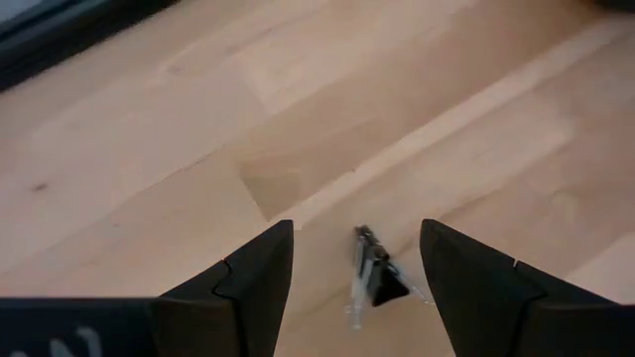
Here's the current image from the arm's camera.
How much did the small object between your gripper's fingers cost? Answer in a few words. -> I can't tell from the photo.
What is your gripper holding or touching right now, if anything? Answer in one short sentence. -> My gripper doesn't appear to be holding anything.
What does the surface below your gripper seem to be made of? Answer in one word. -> Wood
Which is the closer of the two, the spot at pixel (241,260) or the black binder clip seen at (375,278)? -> The spot at pixel (241,260), by the look of it.
